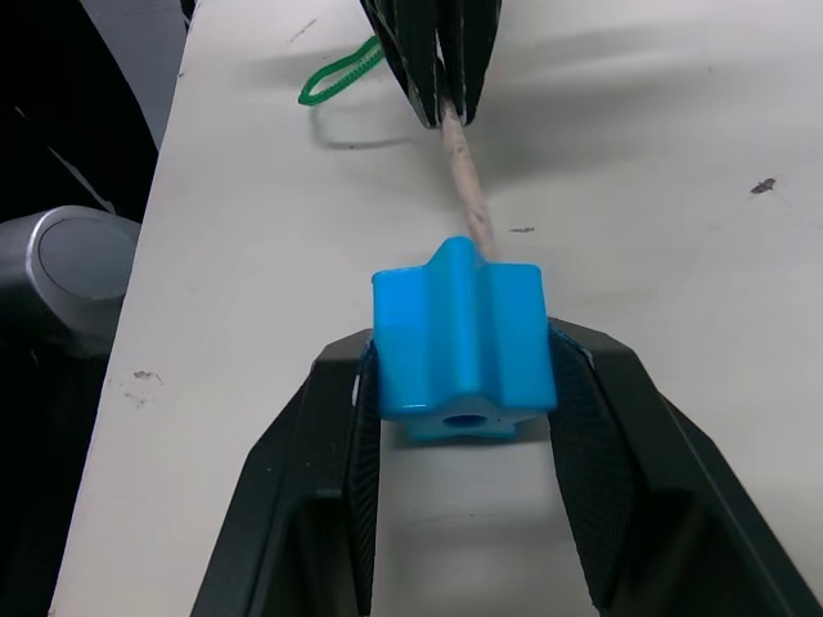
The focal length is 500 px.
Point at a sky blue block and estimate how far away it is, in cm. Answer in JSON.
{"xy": [461, 324], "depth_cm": 7.9}
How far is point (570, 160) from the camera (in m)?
0.122
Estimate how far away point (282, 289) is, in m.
0.113
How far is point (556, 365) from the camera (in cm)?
8.2
